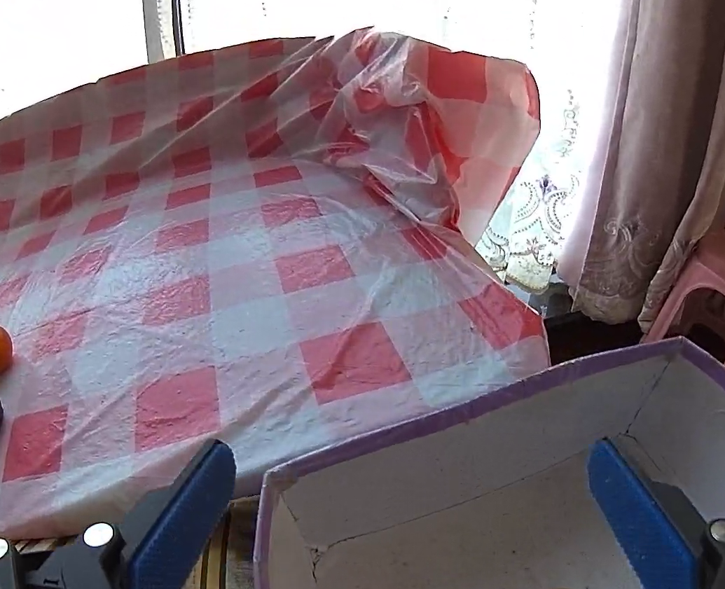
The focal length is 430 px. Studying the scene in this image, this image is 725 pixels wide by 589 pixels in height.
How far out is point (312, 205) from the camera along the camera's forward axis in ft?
1.436

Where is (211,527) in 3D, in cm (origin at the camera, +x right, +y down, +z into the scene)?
(-3.8, 5.5, 8.9)

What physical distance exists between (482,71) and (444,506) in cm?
37.6

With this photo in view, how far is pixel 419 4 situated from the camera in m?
0.683

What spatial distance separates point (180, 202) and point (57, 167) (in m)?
0.285

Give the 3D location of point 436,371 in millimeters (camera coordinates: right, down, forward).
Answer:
(43, 45, 249)

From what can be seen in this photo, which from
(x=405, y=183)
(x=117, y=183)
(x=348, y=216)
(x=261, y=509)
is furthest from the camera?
(x=117, y=183)

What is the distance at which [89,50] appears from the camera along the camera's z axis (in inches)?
23.43

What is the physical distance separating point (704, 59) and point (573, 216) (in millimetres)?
578

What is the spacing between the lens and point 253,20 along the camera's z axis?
0.631m

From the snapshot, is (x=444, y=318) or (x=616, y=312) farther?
(x=616, y=312)

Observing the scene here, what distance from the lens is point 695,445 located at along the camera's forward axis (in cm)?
24.4

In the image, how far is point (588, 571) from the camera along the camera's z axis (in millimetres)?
224

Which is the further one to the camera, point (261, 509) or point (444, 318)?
point (444, 318)

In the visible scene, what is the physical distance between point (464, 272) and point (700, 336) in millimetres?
1341

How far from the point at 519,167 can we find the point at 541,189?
70.8 centimetres

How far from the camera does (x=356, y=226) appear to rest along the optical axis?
0.395m

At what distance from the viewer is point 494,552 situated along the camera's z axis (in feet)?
0.820

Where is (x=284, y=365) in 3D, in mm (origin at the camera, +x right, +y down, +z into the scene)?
(-48, 43, 260)

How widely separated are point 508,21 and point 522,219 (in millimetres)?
531

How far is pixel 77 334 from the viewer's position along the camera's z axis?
0.295 m

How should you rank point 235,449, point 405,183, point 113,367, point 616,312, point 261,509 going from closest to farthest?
point 261,509, point 235,449, point 113,367, point 405,183, point 616,312

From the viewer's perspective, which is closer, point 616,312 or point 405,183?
point 405,183
